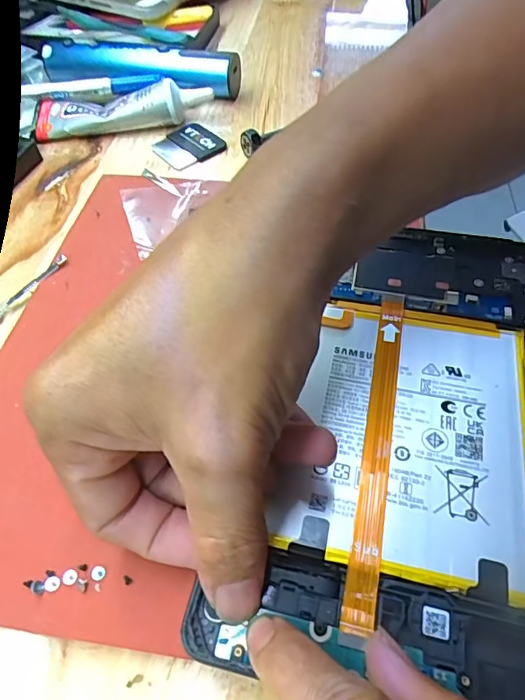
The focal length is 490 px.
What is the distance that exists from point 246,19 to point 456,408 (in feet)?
1.501

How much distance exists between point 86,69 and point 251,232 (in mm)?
336

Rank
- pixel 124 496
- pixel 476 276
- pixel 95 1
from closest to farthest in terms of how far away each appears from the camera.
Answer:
pixel 124 496 < pixel 476 276 < pixel 95 1

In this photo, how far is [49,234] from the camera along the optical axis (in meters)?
0.289

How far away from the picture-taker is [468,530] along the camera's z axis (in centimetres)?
16.8

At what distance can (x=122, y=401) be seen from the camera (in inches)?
5.07

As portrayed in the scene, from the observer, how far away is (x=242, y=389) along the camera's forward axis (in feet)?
0.398

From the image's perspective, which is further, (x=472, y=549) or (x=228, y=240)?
(x=472, y=549)

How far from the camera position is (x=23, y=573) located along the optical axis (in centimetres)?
16.7

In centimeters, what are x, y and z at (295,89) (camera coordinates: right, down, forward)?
(2.6, -20.4, 38.2)

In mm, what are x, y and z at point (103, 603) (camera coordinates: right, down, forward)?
(-53, 84, 162)

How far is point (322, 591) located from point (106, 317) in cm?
11.0

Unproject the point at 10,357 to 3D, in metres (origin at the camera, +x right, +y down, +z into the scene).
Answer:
(-0.116, 0.003, 0.225)

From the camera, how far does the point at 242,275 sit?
0.121 metres

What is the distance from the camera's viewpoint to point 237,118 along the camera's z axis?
14.23 inches

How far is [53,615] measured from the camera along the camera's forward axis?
0.160m

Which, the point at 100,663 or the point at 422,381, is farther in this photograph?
the point at 422,381

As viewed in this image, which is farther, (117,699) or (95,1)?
(95,1)

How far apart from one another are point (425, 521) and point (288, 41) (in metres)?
0.434

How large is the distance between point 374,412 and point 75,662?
0.445 feet

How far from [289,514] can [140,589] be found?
56 mm

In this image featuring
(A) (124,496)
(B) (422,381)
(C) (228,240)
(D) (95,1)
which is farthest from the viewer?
(D) (95,1)

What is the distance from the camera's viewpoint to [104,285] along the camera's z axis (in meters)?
0.248
